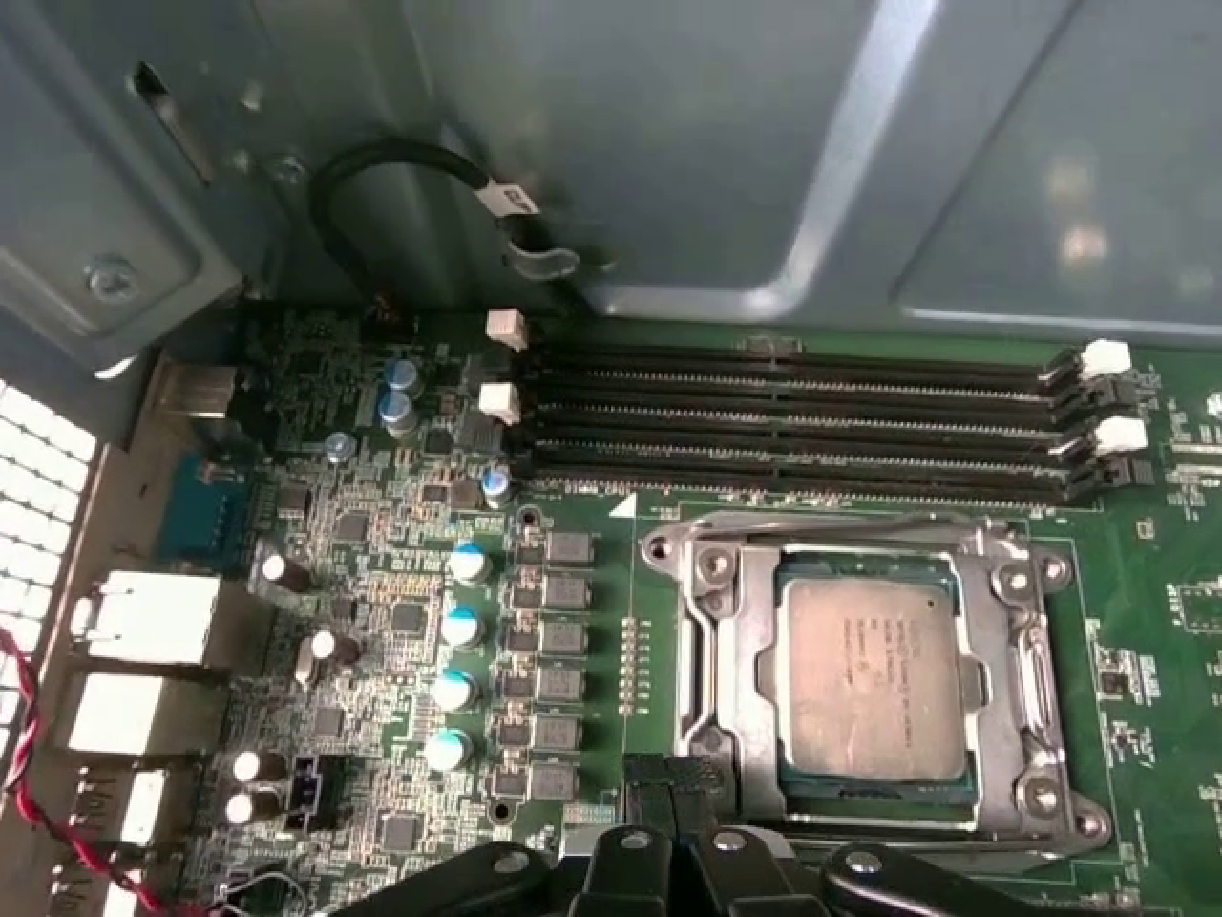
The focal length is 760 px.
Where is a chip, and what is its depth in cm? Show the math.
Pixel: (562, 635)
Opposite edges: (542, 637), (587, 640)
Size in the image = √((587 - 542)² + (640 - 637)²) = 45 px
True size ≈ 1.0 cm
Distance from the camera = focal length × true size / size in the image = 760 × 1.0 / 45 = 16.9 cm
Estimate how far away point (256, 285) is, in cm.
16.0
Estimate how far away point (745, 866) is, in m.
0.10
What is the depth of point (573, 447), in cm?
19.0
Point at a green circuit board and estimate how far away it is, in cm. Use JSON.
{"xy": [1138, 619], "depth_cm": 17.6}
